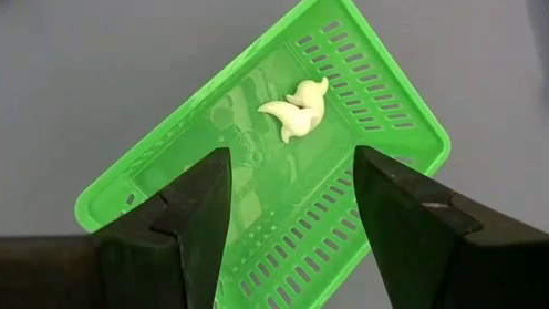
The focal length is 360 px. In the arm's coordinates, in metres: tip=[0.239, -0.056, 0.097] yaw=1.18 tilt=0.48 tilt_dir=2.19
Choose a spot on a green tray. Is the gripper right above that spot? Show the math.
Green tray: pixel (297, 248)
Spot straight below the gripper: (227, 150)
Gap right in the picture ≈ 0.036 m
Gap up in the picture ≈ -0.052 m
Picture right, in the arm's axes = (cos(yaw), sin(yaw)) = (cos(1.18), sin(1.18)) = (0.381, 0.925)
Picture up, in the arm's axes = (-sin(yaw), cos(yaw)) = (-0.925, 0.381)
Move = gap right × picture right + gap up × picture up = 0.036 × (0.381, 0.925) + (-0.052) × (-0.925, 0.381) = (0.062, 0.013) m
Goal = tip + move = (0.239, -0.056) + (0.062, 0.013) = (0.301, -0.043) m
Distance to move = √(0.062² + 0.013²) = 0.063 m
Lined up (within 0.02 m)? 0.063 ≥ 0.02, so no
